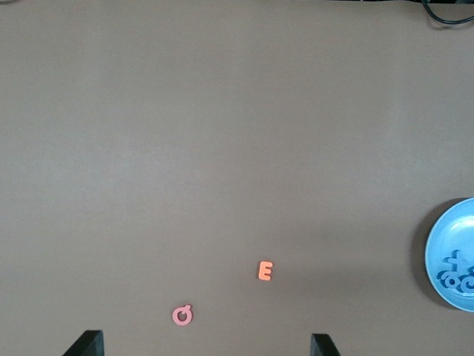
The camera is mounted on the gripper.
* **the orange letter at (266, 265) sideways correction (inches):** right 2.8
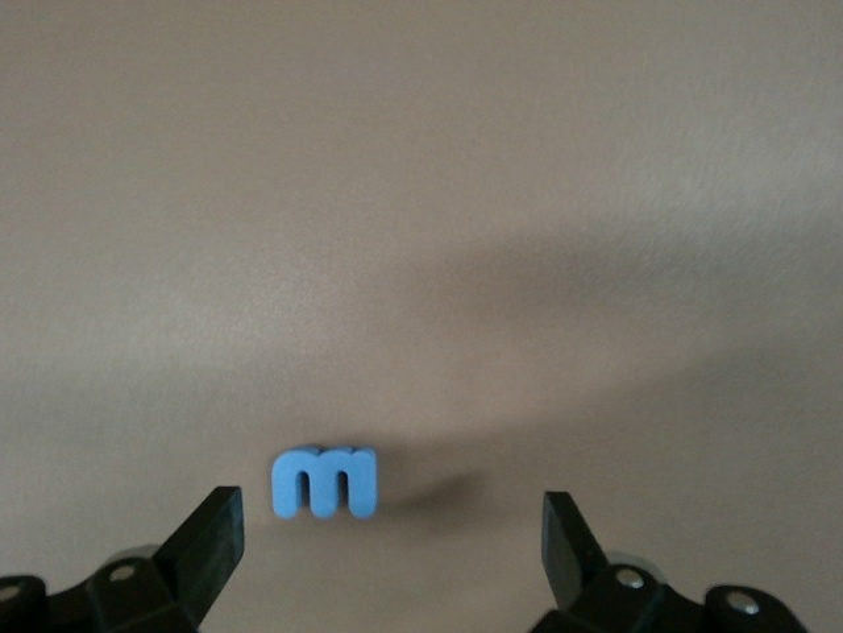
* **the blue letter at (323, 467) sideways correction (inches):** left 1.0
